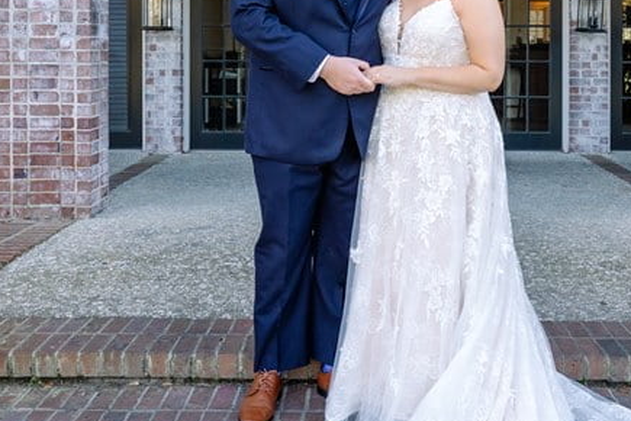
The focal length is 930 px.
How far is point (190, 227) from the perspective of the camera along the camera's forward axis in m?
5.56

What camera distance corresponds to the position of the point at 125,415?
3.04 metres

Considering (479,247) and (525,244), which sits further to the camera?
(525,244)

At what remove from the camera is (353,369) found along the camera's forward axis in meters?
2.79

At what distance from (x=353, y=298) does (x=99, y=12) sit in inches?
155

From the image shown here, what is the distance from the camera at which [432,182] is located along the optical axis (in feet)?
8.65

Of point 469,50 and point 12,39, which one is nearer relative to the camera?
point 469,50

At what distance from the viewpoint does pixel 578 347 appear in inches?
130

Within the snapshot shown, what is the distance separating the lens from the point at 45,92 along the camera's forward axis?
5.88 metres

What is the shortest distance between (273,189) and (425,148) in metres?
0.56

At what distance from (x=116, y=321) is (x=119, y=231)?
1.85 meters

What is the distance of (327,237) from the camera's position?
3.03 m

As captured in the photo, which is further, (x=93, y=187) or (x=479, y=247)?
(x=93, y=187)

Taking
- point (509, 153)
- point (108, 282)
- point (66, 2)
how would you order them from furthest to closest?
point (509, 153)
point (66, 2)
point (108, 282)

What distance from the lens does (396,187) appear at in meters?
2.68

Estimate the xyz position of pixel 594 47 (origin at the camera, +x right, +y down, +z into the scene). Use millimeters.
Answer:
(2703, -1580, 8779)

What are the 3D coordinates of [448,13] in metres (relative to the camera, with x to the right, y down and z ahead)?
(0.38, -0.56, 2.58)

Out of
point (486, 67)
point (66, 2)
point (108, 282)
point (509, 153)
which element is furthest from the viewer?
point (509, 153)

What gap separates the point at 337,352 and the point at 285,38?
0.98 metres

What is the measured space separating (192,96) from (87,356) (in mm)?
6025

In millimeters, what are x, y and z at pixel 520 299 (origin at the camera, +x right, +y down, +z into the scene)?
(577, 248, 2620)

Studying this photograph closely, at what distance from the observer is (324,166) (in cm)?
293

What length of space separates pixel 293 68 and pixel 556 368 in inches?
55.0
